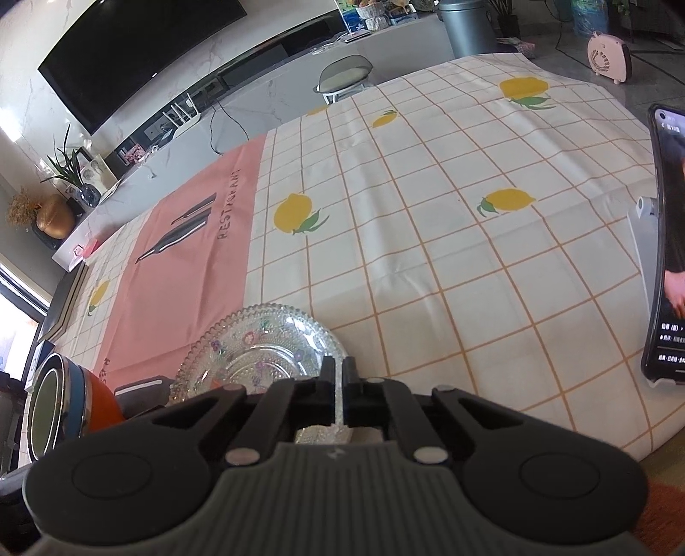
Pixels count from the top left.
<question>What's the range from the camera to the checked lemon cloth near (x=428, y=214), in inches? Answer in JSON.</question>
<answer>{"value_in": 10.1}</answer>
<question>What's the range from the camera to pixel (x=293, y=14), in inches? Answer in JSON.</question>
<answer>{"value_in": 48.1}</answer>
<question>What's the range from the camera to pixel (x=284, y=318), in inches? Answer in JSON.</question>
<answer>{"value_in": 8.1}</answer>
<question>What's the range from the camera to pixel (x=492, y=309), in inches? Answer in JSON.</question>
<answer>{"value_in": 7.4}</answer>
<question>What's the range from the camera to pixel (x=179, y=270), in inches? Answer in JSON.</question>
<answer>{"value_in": 14.8}</answer>
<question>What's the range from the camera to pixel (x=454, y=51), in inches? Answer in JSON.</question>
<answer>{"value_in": 46.9}</answer>
